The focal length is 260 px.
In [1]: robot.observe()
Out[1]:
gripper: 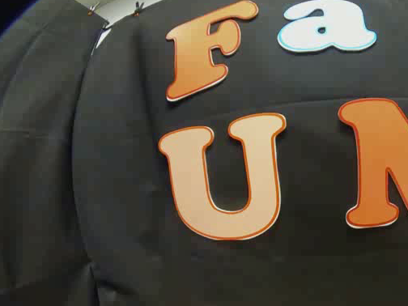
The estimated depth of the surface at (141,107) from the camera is 72.9cm.
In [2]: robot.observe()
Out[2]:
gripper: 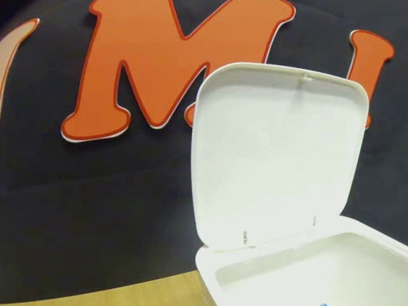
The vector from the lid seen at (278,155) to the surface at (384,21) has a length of 68.6cm.
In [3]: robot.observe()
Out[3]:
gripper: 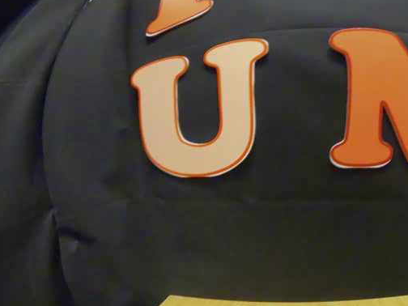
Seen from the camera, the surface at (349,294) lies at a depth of 44.6cm.
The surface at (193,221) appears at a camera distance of 58.5cm.
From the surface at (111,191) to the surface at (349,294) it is 67.5cm.
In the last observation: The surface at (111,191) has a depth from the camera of 67.1cm.
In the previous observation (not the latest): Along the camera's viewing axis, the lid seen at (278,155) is 26.7cm out.
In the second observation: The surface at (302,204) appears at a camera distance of 28.8cm.
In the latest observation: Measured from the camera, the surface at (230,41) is 53.8cm away.
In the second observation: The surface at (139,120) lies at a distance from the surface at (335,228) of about 39.4cm.
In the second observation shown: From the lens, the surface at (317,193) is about 29.2cm away.
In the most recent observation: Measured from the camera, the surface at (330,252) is 46.4cm away.
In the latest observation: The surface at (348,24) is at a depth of 43.9cm.
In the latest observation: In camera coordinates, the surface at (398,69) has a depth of 40.1cm.
